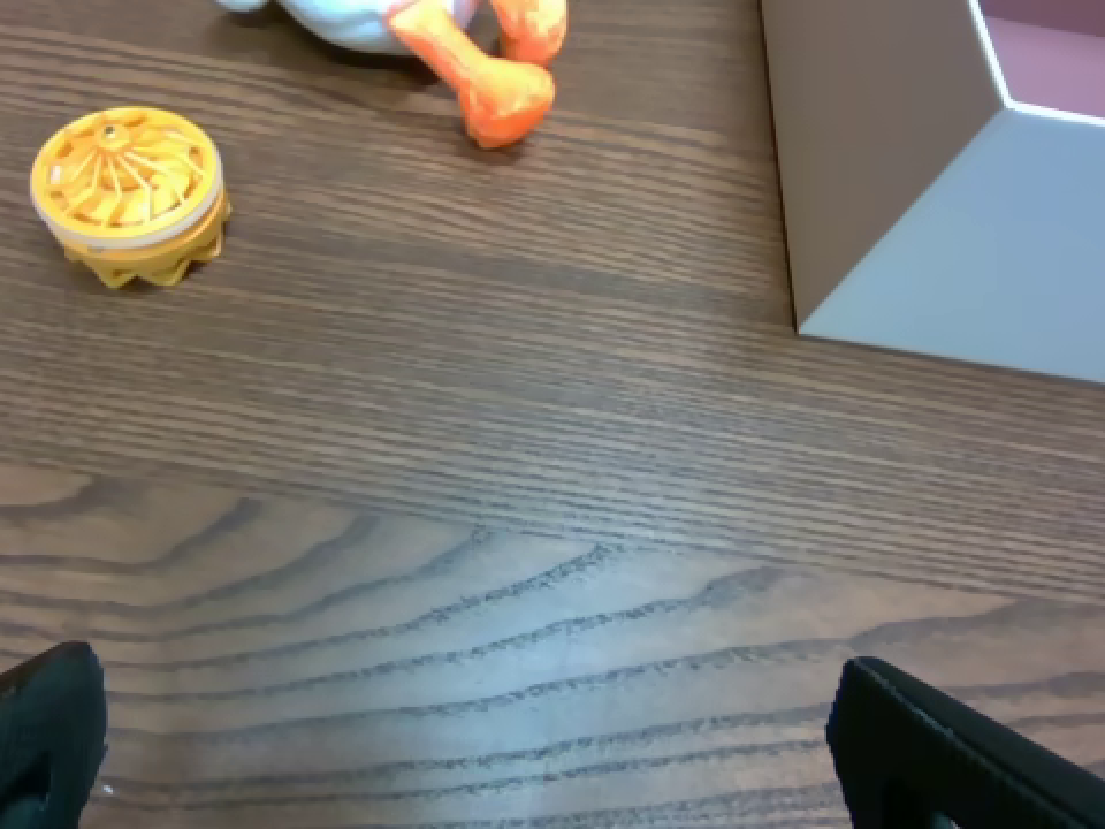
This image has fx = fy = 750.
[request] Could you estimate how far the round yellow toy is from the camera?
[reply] about 20.2 centimeters
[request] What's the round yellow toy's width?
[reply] about 5.0 centimeters
